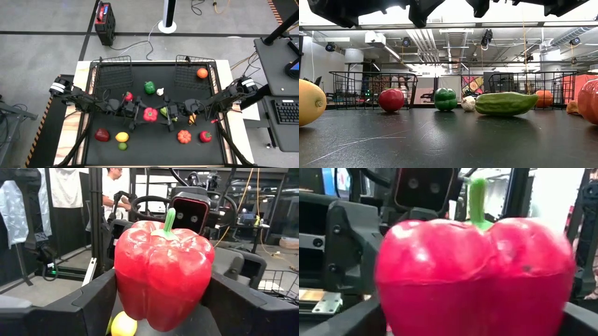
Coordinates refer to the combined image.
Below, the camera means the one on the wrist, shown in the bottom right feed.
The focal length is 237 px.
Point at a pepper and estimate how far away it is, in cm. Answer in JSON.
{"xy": [475, 295], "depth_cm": 6.7}
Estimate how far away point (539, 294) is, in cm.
6.9
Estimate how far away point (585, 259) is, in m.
0.618
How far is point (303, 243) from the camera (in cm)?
15.4
